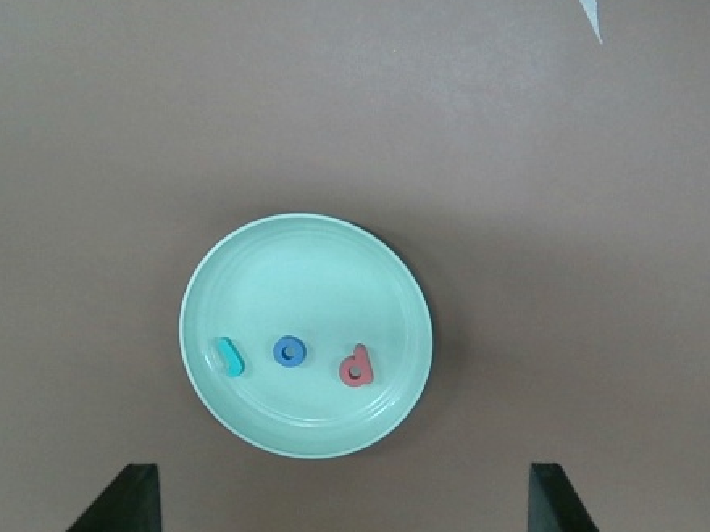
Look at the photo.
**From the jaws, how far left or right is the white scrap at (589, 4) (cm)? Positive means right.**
15.7

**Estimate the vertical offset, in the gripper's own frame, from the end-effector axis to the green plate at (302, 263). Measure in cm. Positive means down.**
-1.5

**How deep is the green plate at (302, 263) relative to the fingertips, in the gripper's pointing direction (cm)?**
33.4

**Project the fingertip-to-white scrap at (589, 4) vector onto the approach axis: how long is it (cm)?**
30.3

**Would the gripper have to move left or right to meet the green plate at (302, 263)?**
left

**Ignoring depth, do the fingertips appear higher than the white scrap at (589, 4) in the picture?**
no

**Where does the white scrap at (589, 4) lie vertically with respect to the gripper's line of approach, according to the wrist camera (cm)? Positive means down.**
-20.7

